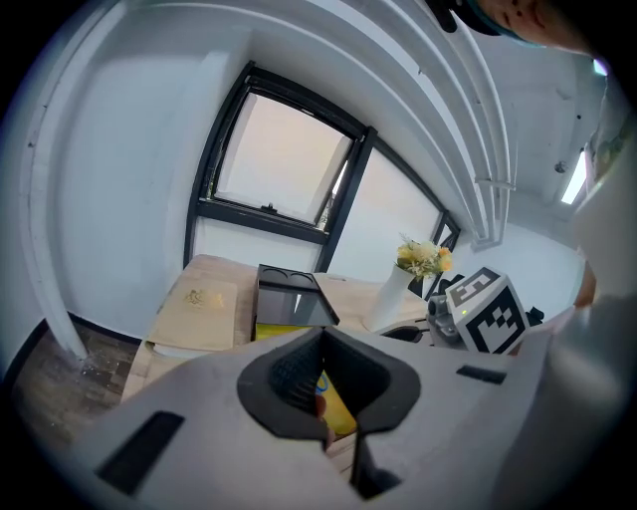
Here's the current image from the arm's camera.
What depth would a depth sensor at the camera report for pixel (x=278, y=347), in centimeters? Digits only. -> 7.1
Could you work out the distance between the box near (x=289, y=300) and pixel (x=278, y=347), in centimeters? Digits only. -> 33.6
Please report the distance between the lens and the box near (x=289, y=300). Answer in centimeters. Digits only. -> 39.3
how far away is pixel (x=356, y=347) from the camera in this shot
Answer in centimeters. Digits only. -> 7.0
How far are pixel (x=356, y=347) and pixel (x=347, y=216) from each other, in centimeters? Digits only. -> 107.4
